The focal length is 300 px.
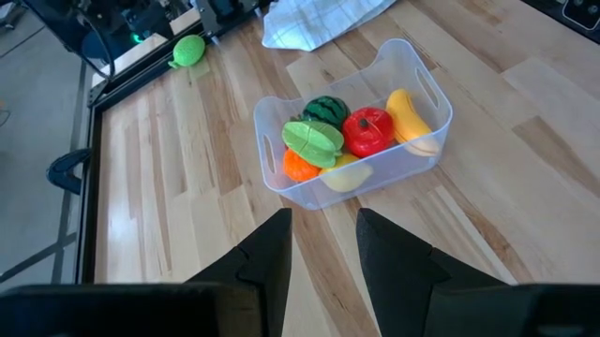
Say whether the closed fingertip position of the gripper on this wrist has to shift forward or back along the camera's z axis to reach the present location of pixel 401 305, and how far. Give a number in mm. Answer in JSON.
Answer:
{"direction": "back", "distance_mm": 37}

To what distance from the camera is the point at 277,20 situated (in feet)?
1.693

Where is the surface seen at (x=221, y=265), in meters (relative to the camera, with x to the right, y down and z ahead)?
(-0.017, 0.020, 0.065)

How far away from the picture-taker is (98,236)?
0.489 metres

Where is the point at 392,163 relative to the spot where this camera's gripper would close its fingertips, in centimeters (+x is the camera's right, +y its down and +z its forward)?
(8.0, -2.8, 19.5)

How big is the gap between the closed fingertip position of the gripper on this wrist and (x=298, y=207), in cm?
26.9

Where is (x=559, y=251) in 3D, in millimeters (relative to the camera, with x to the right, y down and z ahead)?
(225, 70, 263)

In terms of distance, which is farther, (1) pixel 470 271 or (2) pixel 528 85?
(2) pixel 528 85

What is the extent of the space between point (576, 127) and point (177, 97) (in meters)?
0.596

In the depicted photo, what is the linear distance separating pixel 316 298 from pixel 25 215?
262.7 cm

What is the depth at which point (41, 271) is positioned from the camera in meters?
1.760

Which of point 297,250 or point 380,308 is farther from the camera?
point 297,250

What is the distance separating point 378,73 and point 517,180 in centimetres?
21.3

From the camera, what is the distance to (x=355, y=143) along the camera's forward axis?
33.0 cm

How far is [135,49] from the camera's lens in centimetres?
72.7

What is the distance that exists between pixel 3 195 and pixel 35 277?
1030 mm

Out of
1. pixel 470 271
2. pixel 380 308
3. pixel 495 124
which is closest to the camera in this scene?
pixel 470 271

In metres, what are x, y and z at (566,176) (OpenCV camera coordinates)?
(0.251, 0.004, 0.285)

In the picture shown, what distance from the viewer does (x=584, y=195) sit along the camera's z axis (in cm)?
27.4

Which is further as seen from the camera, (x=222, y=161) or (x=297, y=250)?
(x=222, y=161)

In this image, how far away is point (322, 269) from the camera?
33.2 cm

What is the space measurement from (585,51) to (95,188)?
0.736 m

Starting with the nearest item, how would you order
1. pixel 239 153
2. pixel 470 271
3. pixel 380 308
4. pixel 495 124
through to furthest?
pixel 470 271 → pixel 380 308 → pixel 495 124 → pixel 239 153

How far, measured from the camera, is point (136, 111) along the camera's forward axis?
61.5 cm

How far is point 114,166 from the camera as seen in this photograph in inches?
22.03

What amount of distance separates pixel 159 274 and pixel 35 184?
2537 mm

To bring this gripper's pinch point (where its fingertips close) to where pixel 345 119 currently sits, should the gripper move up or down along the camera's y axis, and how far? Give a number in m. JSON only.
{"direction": "up", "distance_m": 0.080}
